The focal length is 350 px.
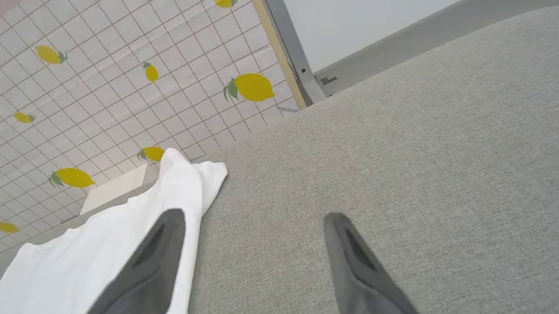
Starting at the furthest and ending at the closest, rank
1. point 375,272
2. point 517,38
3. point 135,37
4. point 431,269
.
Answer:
point 135,37
point 517,38
point 431,269
point 375,272

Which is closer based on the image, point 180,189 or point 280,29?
point 180,189

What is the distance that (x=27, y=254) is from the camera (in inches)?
16.67

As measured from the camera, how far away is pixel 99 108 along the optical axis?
87.1 cm

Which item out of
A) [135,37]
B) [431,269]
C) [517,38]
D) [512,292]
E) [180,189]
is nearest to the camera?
[512,292]

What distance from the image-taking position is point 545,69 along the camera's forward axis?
1.045 ft

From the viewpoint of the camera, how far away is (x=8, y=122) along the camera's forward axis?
851 mm

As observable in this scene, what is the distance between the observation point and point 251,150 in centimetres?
40.5

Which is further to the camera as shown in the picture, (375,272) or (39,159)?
(39,159)

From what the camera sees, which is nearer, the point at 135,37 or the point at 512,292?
the point at 512,292

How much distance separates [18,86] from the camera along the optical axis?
80.5 cm

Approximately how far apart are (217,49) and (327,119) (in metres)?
0.522

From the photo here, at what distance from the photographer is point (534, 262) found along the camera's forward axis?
0.201 m

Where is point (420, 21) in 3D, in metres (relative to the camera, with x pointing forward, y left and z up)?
(1.062, -0.390, 0.376)

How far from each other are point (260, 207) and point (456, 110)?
0.184 metres

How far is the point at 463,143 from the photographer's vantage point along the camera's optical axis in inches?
11.20

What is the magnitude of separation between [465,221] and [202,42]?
28.34 inches

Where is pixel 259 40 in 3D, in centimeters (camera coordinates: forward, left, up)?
(83.5, 4.6, 26.5)

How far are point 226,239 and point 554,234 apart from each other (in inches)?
8.67

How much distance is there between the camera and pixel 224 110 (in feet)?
3.030

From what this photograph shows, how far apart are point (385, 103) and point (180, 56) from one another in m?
0.596

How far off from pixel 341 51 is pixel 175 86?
497mm

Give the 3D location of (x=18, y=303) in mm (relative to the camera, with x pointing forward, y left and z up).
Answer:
(347, 286, -161)
